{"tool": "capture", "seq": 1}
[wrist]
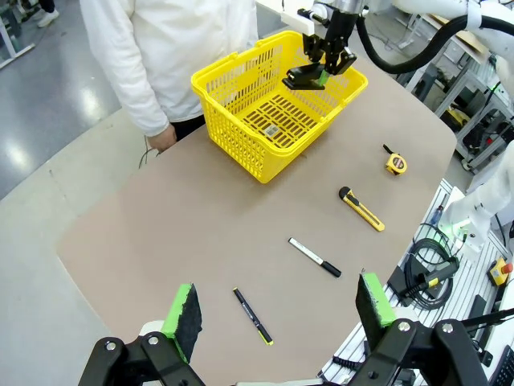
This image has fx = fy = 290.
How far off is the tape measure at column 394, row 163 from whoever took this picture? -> 749 mm
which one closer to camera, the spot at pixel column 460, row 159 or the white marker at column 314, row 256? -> the white marker at column 314, row 256
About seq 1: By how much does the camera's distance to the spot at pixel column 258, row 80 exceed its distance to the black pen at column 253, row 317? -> 172 mm
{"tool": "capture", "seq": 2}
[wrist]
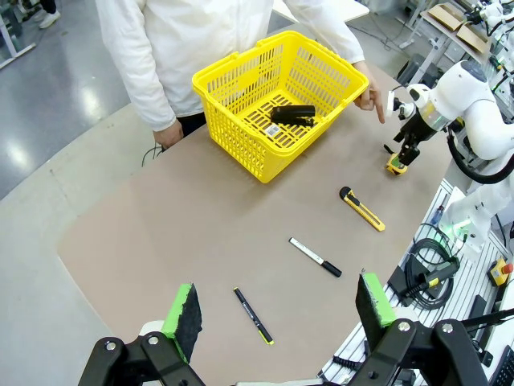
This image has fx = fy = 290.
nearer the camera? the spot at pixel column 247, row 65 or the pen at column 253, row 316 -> the pen at column 253, row 316
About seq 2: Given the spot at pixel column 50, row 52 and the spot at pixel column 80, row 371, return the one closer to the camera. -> the spot at pixel column 80, row 371
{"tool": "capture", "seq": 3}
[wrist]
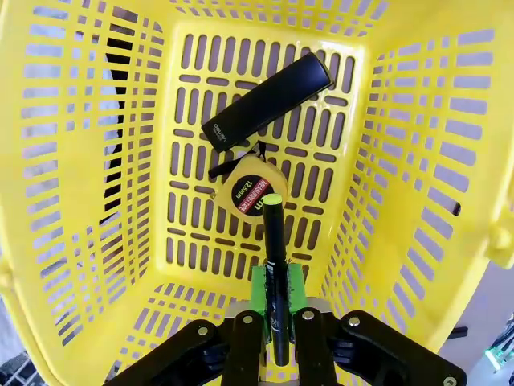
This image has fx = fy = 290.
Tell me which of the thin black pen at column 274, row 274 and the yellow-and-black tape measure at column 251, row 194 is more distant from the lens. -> the yellow-and-black tape measure
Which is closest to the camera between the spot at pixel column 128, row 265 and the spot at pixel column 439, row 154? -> the spot at pixel column 439, row 154
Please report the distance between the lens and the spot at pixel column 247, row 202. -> 264 mm
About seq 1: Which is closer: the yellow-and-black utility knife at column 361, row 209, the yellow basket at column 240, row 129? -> the yellow basket
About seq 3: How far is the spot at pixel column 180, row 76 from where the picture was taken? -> 257 mm
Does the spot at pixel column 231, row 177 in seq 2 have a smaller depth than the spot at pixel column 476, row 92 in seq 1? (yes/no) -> yes
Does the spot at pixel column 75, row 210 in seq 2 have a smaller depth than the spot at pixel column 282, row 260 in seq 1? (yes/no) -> no
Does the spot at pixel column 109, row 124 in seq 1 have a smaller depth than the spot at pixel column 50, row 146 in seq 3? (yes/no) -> no
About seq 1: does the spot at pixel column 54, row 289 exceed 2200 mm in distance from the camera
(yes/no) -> no
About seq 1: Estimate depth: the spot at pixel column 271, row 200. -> 662 mm
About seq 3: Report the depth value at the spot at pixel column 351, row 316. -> 102 mm
